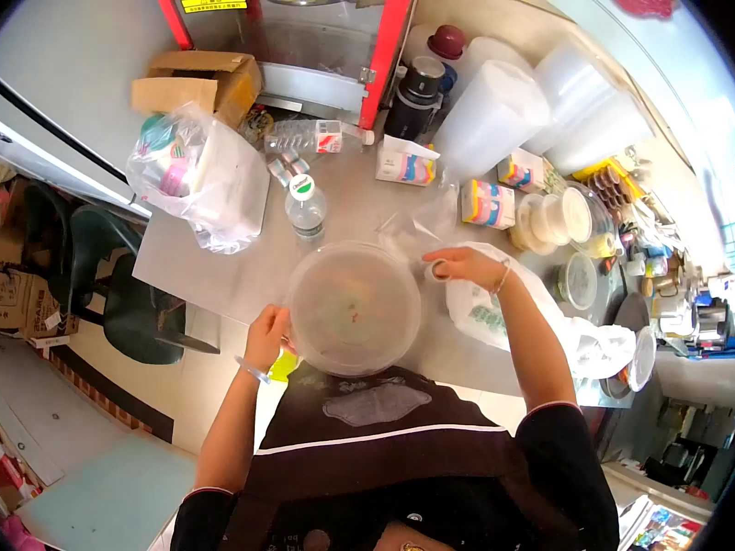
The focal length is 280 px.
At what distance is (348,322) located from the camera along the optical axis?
46.4 centimetres

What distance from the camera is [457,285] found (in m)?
0.512

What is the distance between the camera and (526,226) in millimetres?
558

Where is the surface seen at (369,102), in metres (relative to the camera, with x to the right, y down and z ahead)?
(0.009, -0.337, 0.476)

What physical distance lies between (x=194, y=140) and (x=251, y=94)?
140mm

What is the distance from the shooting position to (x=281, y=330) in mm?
432

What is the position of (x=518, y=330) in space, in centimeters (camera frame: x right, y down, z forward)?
(22.6, 8.0, 37.3)

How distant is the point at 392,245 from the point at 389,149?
0.195m

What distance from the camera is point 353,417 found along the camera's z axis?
0.864 ft

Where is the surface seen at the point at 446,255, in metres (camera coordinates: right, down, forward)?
(0.136, -0.035, 0.471)

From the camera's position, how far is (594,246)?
0.660 meters

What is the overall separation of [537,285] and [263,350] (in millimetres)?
543

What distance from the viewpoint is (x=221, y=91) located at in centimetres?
33.7

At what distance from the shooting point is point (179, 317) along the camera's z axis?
2.430 ft

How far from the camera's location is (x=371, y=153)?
0.592 m
